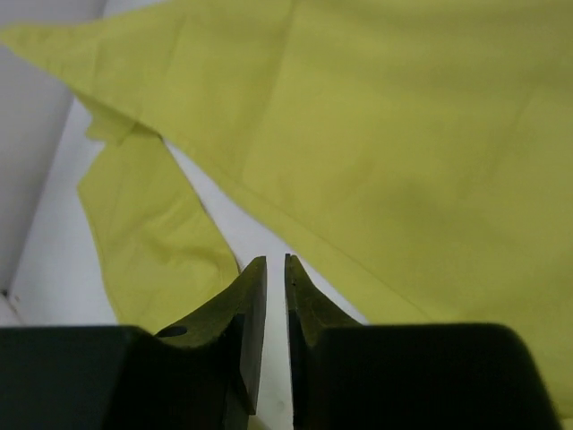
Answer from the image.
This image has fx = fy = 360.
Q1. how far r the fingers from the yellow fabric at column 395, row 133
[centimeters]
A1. 15.7 cm

